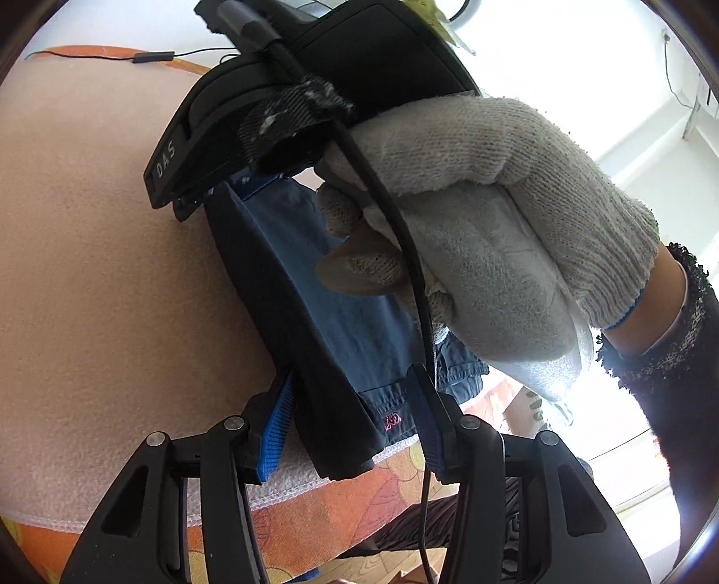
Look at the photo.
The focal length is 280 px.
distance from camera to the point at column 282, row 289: 0.14 meters
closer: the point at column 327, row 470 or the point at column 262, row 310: the point at column 327, row 470
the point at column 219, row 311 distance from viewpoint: 0.15 meters
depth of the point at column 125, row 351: 0.10 meters
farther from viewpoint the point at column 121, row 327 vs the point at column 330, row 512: the point at column 330, row 512
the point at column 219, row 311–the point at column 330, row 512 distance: 0.14 meters
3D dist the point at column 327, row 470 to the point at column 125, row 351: 0.12 meters
